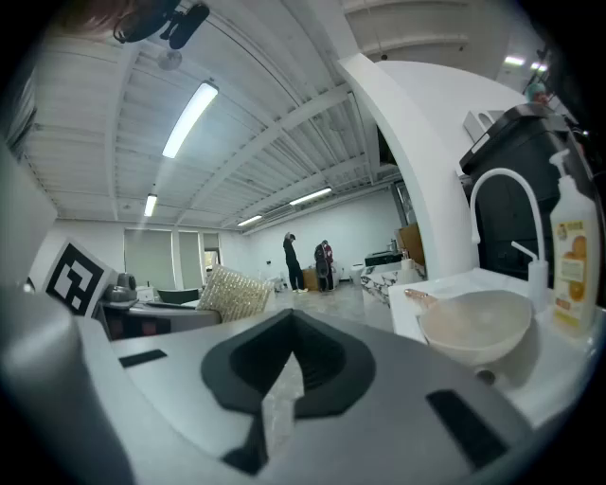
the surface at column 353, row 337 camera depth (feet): 0.2
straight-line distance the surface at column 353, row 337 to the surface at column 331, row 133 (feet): 8.9
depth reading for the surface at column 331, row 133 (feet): 6.5
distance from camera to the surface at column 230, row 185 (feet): 9.5
